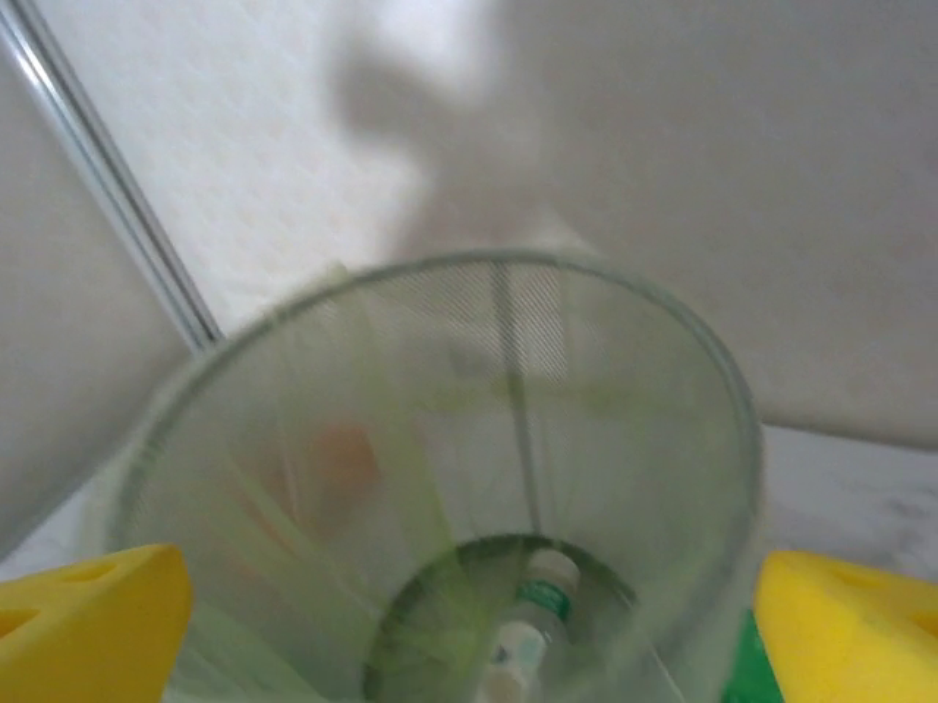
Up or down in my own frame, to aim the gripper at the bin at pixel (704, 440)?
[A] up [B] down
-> [B]
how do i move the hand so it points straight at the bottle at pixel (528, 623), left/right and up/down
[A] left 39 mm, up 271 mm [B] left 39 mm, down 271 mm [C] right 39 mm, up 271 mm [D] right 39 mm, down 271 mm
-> [D]
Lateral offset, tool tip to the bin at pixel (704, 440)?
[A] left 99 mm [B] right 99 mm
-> [B]
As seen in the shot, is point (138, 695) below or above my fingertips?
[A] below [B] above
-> [A]
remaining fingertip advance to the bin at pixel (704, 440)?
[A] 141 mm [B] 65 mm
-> [A]
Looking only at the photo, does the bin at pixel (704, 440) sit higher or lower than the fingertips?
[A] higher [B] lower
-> [A]
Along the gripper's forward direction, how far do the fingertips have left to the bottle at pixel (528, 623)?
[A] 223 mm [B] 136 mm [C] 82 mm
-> [A]
